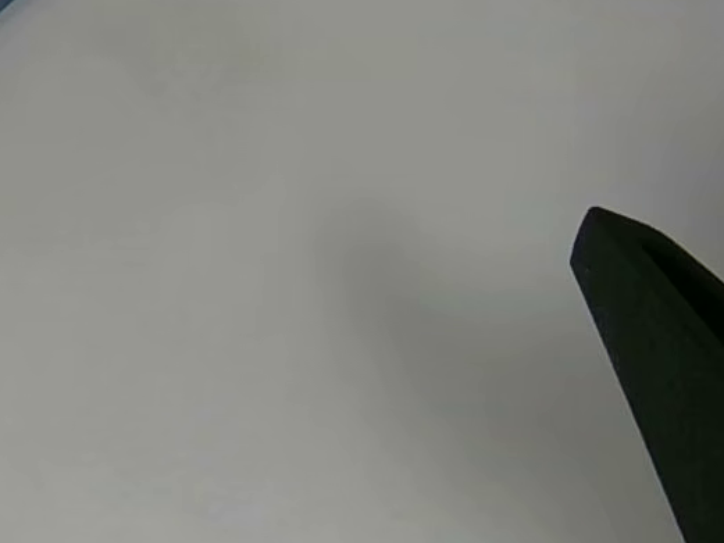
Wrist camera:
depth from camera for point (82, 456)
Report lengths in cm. approx. 29.4 centimeters
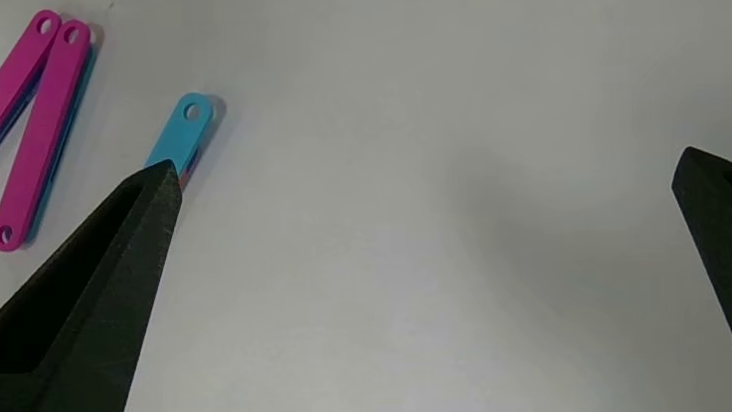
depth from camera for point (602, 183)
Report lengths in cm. approx. 28.1 centimeters
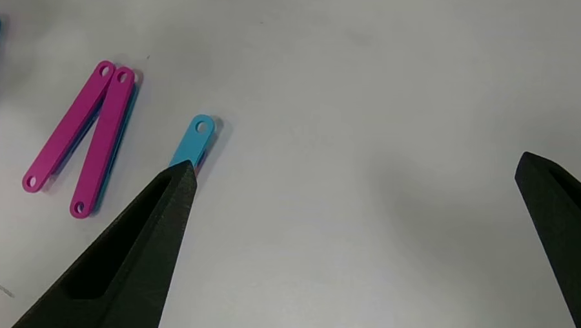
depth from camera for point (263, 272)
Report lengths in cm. approx. 29.9 centimeters
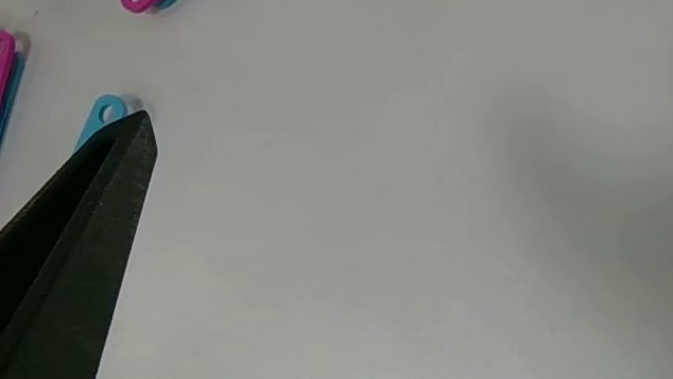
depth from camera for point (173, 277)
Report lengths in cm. approx. 33.5 centimeters
